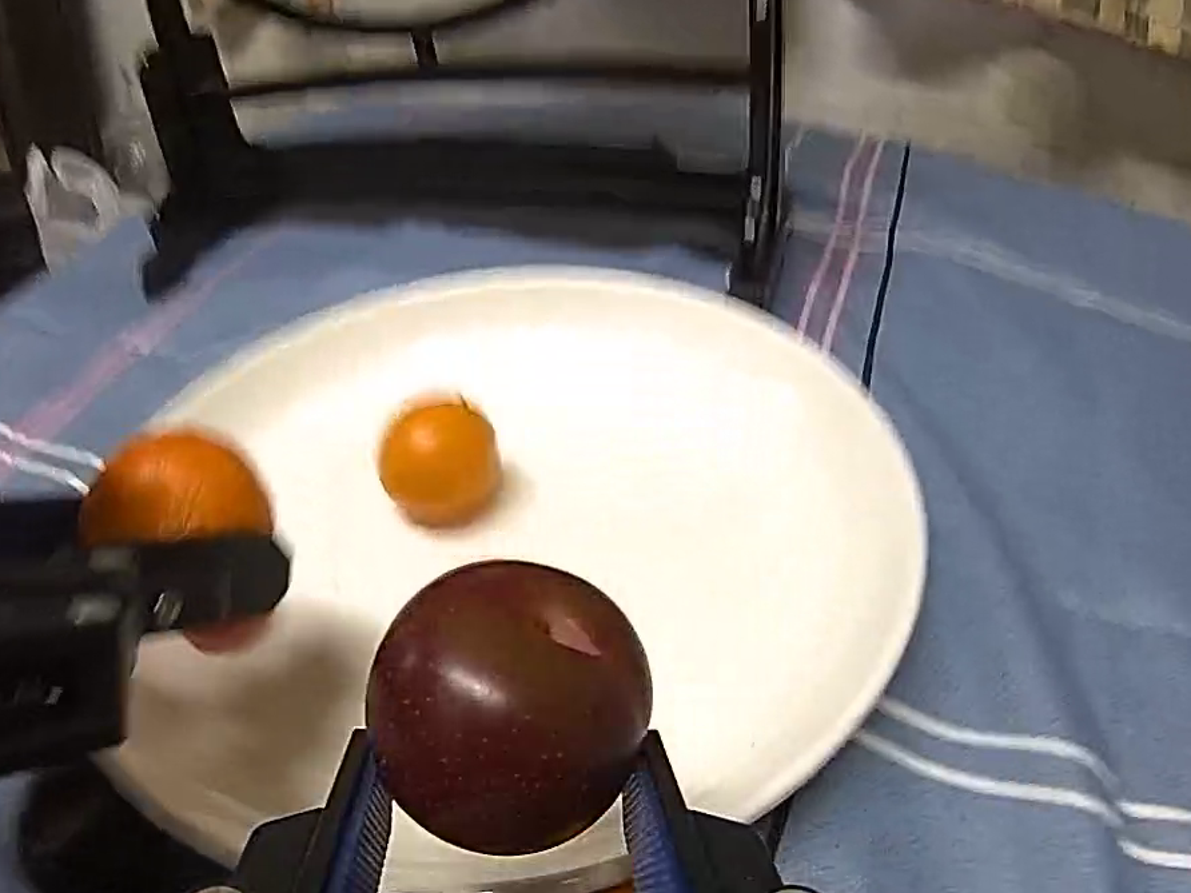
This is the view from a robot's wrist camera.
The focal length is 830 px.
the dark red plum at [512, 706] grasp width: 3.7cm
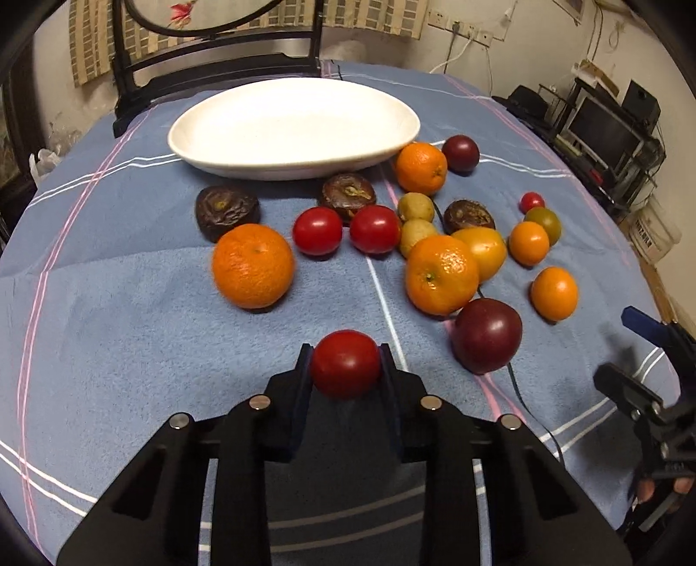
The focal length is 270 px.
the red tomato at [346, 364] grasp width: 2.8cm
